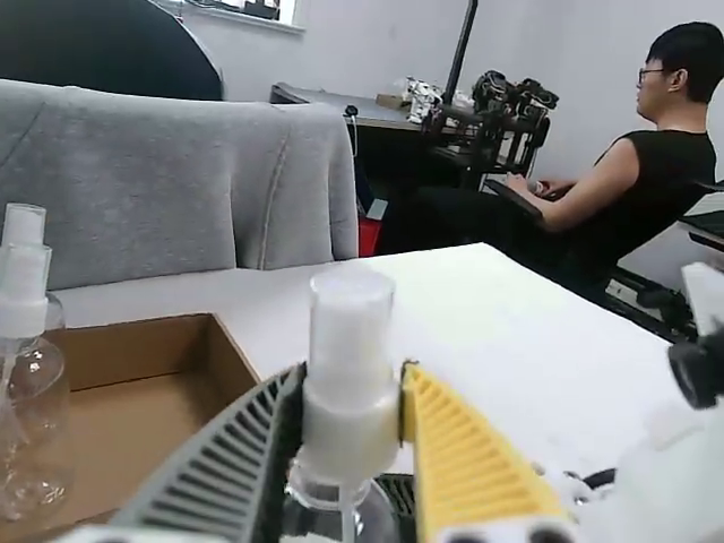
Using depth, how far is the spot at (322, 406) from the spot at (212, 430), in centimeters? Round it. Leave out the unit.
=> 3
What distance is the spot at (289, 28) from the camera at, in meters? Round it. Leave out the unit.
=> 2.65
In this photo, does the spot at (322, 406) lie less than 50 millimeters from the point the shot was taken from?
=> no
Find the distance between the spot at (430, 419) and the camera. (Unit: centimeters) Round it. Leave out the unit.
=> 10
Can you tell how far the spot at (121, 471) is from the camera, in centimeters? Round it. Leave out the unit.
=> 33
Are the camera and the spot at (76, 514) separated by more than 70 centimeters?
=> no
